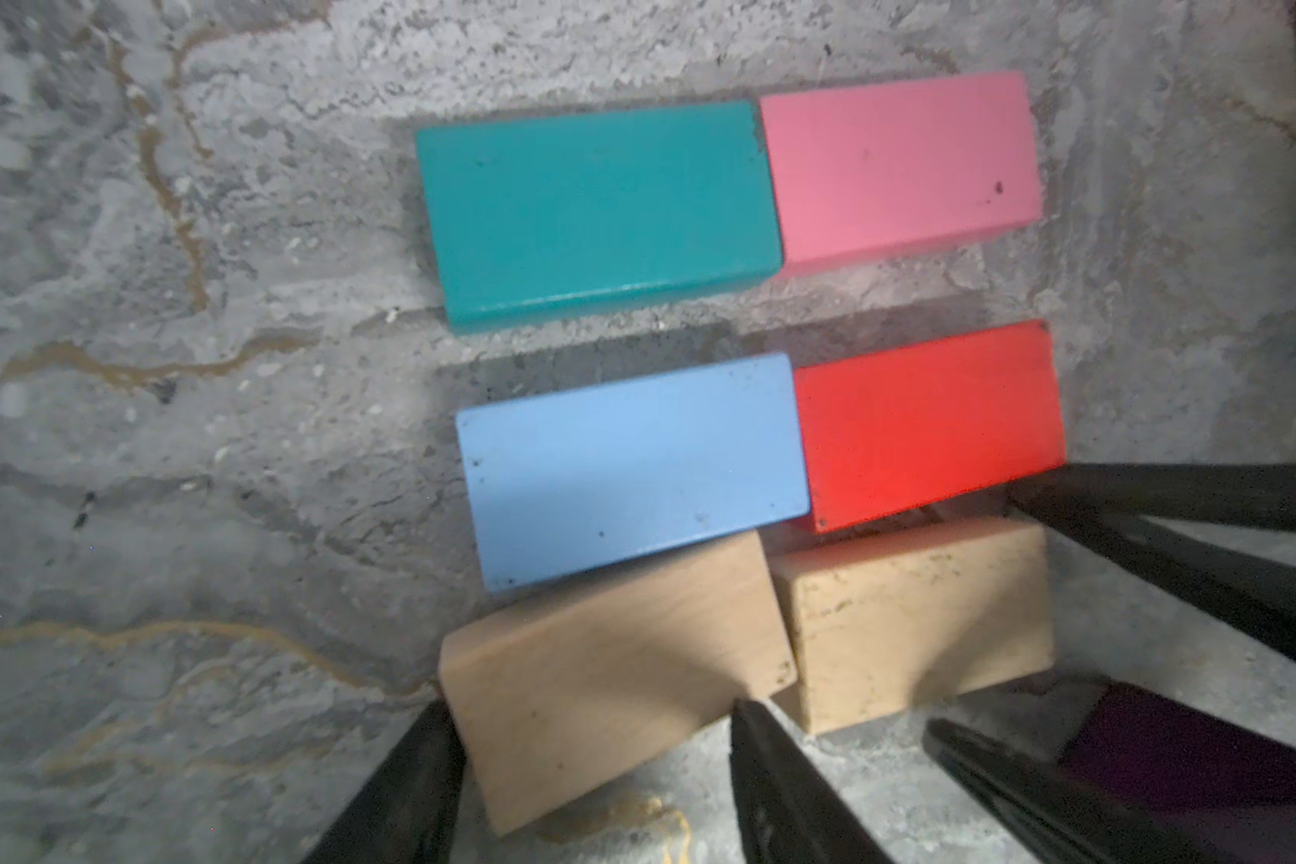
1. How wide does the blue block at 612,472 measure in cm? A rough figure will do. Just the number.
3
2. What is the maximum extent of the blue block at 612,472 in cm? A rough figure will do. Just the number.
6
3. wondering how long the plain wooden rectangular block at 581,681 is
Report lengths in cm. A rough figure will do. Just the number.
6
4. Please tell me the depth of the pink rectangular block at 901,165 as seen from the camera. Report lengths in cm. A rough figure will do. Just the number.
10
